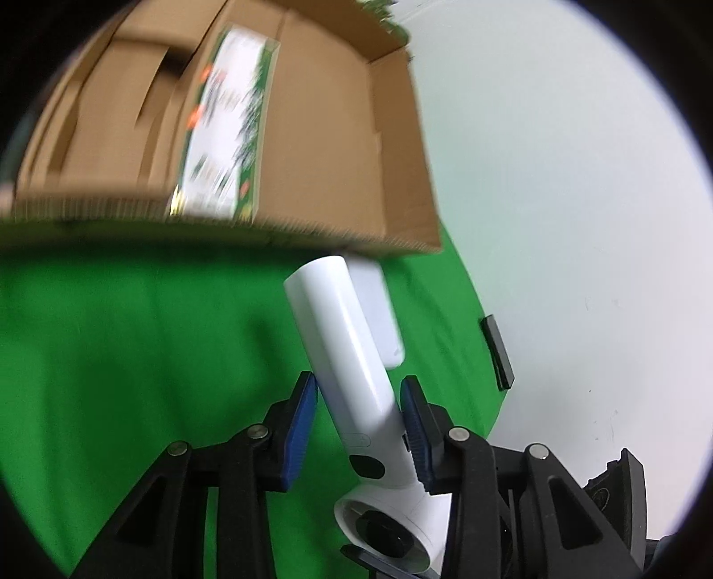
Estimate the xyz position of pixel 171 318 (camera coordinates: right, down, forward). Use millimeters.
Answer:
(-105, 6, 127)

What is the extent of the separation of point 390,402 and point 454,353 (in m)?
0.298

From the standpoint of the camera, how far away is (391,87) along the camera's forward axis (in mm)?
291

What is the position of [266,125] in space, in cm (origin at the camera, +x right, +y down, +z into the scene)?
(-7.9, -15.7, 18.7)

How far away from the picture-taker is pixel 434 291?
0.401 metres

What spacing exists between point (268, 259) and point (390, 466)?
0.162 metres

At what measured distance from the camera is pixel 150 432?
0.096m

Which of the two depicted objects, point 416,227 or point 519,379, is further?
point 519,379

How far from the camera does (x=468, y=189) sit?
0.595m

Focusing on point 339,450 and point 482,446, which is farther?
point 339,450

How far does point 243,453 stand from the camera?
63 mm

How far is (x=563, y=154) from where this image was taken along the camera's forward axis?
1.382 feet

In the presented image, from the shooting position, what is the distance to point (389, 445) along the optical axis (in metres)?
0.101

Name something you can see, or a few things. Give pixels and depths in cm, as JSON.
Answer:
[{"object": "open cardboard box", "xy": [334, 133], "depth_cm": 25.5}, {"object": "small dark block", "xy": [498, 352], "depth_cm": 50.7}]

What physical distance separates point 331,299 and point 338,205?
0.184 metres

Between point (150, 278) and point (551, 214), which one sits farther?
point (551, 214)

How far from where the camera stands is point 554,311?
0.481 m

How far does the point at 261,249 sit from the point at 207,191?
0.234 feet
